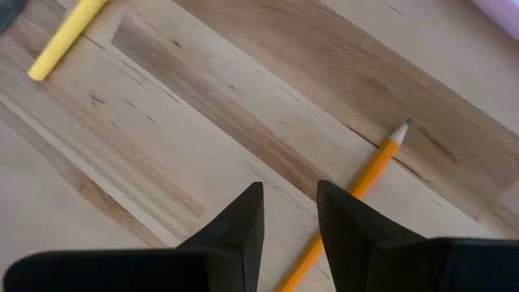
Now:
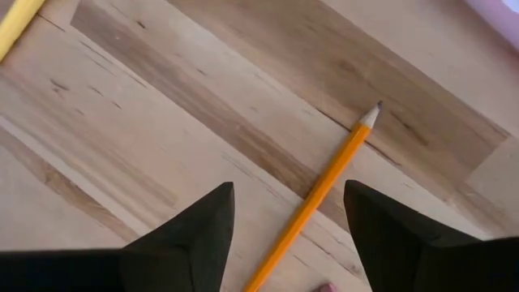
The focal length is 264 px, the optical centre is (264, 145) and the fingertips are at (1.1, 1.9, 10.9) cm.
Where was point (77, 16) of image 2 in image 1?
[117, 36]
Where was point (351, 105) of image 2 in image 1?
[379, 122]
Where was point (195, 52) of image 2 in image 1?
[227, 69]
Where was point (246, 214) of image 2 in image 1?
[275, 227]
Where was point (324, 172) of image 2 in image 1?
[352, 187]
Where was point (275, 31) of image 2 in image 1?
[305, 49]
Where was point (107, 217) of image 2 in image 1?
[135, 226]
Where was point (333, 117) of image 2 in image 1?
[361, 133]
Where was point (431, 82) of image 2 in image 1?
[462, 100]
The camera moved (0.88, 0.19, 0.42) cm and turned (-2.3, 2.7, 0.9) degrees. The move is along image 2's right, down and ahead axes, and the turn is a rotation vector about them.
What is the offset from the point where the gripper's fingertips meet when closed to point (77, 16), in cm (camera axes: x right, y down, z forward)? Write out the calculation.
Same point in image 1: (117, 36)
Lens distortion: small
Corrected for the turn = (117, 36) rotated by (2.3, -2.7, -0.9) degrees = (96, 23)
Shift in x = 96 - 77 = 19 px
Pixels from centre = 96 - 264 = -168 px
Depth = (focal length * move right - pixels from centre * move ahead) / shift = (264 * 0.88 - (-168) * 0.42) / 19 = (232.32 - (-70.56)) / 19 = 302.88 / 19 = 15.9 cm
Right of the camera ≈ -11.5 cm
Down from the camera ≈ -7.9 cm
From the fingertips = (right, down, depth) - fingertips = (-11.5, -7.9, 15.9) - (1.1, 1.9, 10.9) = (-12.6, -9.8, 5.0) cm
Between the fingers? no
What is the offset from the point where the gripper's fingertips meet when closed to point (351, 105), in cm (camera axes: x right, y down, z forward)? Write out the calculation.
Same point in image 1: (379, 122)
Lens distortion: small
Corrected for the turn = (379, 122) rotated by (2.3, -2.7, -0.9) degrees = (365, 110)
Shift in x = 365 - 351 = 14 px
Pixels from centre = 365 - 264 = 101 px
Depth = (focal length * move right - pixels from centre * move ahead) / shift = (264 * 0.88 - 101 * 0.42) / 14 = (232.32 - 42.42) / 14 = 189.9 / 14 = 13.6 cm
Right of the camera = (x - centre x) * depth / focal length = (351 - 264) * 13.6 / 264 = 4.5 cm
Down from the camera = (y - centre y) * depth / focal length = (105 - 145) * 13.6 / 264 = -2.1 cm
From the fingertips = (right, down, depth) - fingertips = (4.5, -2.1, 13.6) - (1.1, 1.9, 10.9) = (3.4, -4.0, 2.7) cm
Between the fingers? no
